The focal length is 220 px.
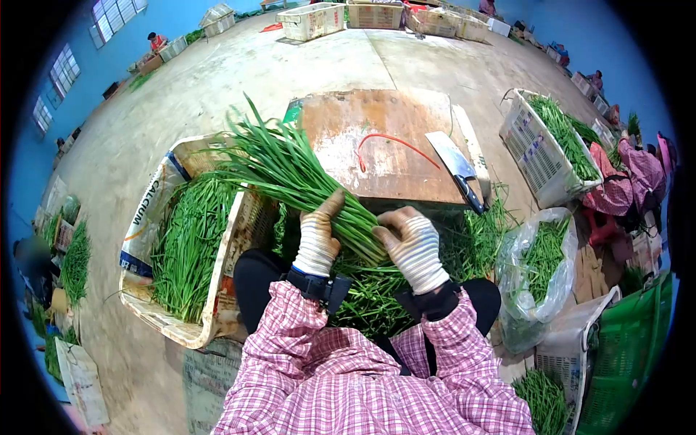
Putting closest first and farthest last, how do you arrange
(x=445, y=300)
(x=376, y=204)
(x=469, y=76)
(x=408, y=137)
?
(x=445, y=300) < (x=408, y=137) < (x=376, y=204) < (x=469, y=76)

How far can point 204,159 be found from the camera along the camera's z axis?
2.625ft

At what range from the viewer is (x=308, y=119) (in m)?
0.615

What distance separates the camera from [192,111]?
134.5 cm

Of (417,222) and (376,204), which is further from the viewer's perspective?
(376,204)

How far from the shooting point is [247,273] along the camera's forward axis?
0.419 metres

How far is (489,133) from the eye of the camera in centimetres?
117.8

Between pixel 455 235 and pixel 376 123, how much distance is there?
0.476 m

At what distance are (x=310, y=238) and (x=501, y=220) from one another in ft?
3.244

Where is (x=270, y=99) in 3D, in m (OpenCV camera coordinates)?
(-0.526, -0.851, 1.299)

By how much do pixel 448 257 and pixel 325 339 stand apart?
0.454 metres

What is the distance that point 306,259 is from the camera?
0.343 m

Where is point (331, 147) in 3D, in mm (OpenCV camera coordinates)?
(-41, -202, 569)

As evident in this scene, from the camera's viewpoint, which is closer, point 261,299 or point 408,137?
point 261,299

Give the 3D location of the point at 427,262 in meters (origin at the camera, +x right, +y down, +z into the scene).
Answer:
(0.121, 0.059, 0.315)

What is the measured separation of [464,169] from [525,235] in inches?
16.96

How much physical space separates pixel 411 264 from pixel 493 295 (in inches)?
10.63

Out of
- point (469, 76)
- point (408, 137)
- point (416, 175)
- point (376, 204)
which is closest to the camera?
point (416, 175)

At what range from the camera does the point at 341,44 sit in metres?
1.673

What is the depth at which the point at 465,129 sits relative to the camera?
628 millimetres

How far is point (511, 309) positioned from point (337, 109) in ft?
2.970

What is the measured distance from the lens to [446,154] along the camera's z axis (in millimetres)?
565
